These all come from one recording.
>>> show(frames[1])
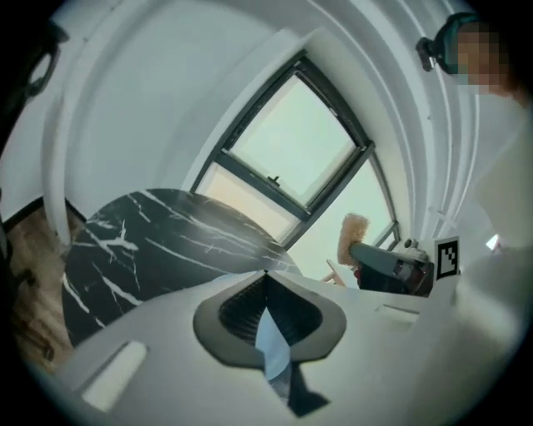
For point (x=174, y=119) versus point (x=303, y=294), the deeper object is point (x=174, y=119).
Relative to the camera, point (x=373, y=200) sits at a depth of 1294 millimeters.
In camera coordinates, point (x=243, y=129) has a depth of 688 millimeters.
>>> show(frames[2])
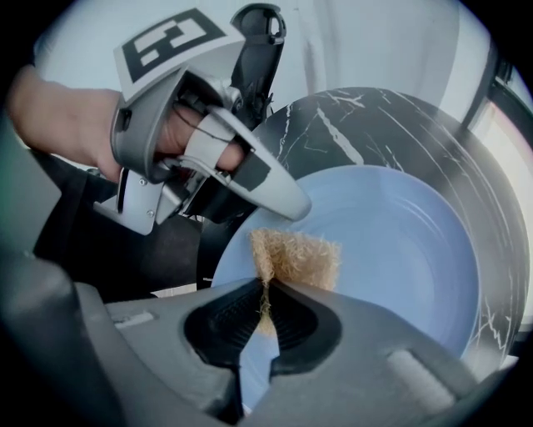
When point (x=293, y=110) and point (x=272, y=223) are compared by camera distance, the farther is point (x=293, y=110).
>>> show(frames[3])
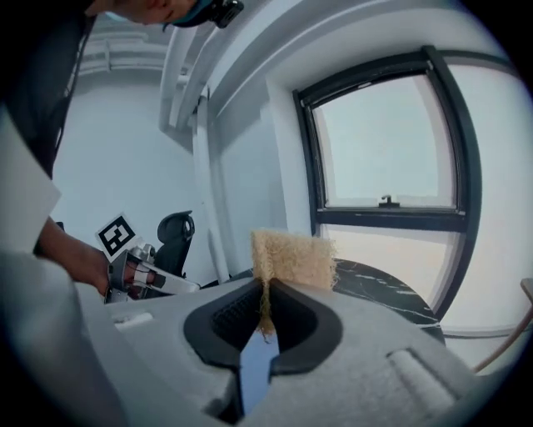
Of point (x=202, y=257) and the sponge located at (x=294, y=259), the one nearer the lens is the sponge located at (x=294, y=259).
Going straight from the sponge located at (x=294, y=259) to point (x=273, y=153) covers 638 millimeters.
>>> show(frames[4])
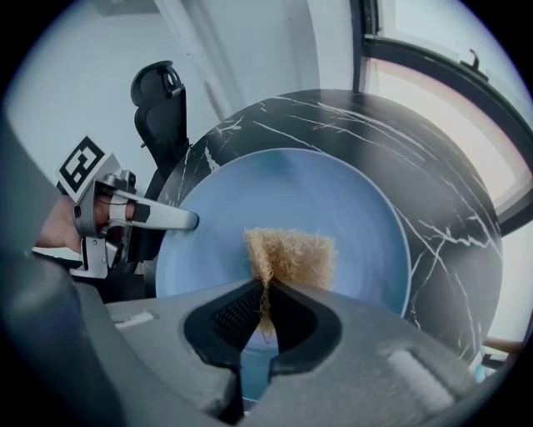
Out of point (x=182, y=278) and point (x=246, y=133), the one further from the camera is point (x=246, y=133).
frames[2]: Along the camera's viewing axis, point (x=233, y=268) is 107 millimeters out.
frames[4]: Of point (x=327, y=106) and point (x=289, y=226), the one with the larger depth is point (x=327, y=106).
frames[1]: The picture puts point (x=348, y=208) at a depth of 1238 millimeters.
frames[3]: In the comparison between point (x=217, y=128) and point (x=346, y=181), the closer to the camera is point (x=346, y=181).
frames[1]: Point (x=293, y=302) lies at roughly 74 millimeters from the camera.
